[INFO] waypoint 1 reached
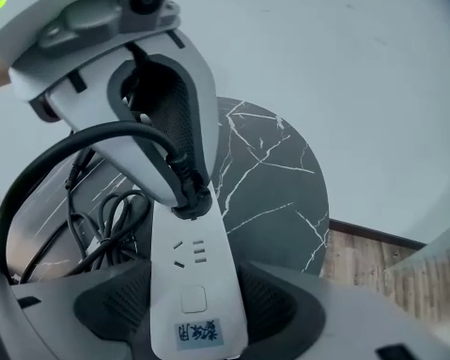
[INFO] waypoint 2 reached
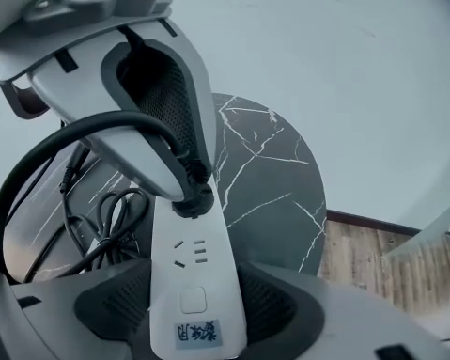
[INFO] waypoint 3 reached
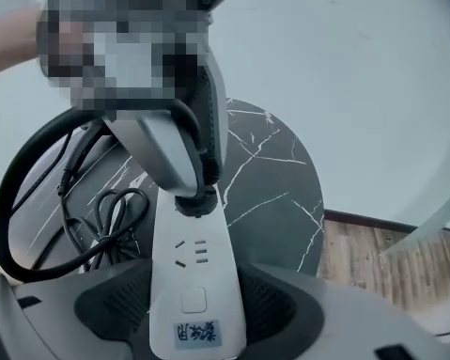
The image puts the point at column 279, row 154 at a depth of 19.1 centimetres.
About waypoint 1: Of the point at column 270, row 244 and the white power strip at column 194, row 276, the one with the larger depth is the point at column 270, row 244.
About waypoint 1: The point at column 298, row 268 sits 8.9 centimetres from the camera.
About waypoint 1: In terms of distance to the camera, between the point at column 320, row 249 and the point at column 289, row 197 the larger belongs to the point at column 289, row 197.
